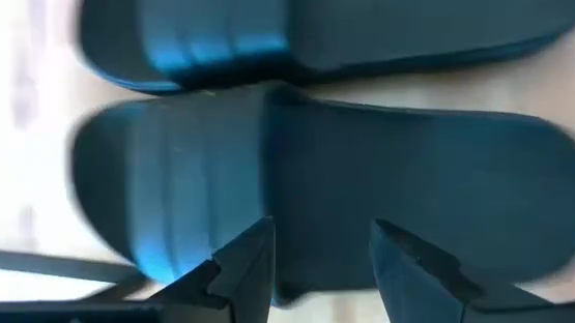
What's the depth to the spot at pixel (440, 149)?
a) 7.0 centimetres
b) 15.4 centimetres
b)
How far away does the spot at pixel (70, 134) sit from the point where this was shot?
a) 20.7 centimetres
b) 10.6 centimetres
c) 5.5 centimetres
a)
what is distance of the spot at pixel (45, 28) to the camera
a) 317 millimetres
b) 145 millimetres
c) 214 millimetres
c)
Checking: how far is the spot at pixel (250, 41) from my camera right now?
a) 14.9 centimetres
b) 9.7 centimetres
a)
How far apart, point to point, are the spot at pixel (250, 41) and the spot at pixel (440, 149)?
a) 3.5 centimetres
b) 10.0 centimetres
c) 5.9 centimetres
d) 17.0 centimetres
b)
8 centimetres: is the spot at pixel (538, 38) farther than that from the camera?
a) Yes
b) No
a)
